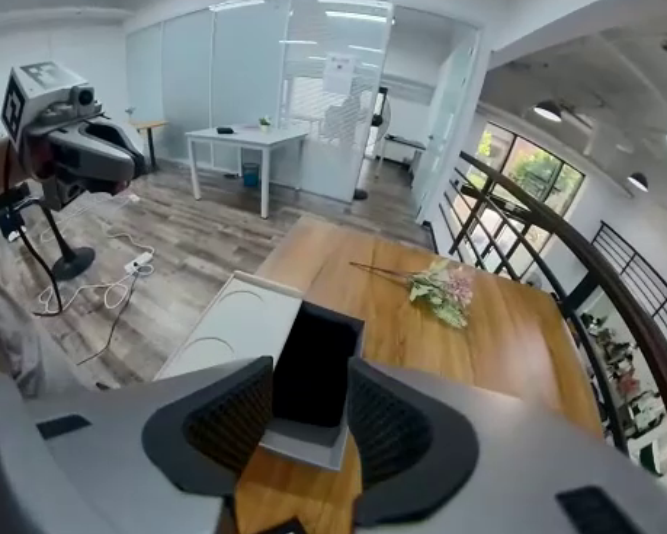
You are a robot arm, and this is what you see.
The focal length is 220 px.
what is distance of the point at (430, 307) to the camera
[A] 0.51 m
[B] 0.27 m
A
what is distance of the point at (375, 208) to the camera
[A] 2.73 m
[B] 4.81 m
A
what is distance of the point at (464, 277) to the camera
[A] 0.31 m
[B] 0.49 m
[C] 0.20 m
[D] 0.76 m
B
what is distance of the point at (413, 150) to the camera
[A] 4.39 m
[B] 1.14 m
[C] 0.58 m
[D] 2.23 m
A
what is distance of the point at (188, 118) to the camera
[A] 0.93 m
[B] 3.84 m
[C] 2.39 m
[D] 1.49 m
C
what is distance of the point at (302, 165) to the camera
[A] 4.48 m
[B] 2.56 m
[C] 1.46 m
B
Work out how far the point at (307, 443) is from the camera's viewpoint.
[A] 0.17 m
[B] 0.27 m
B
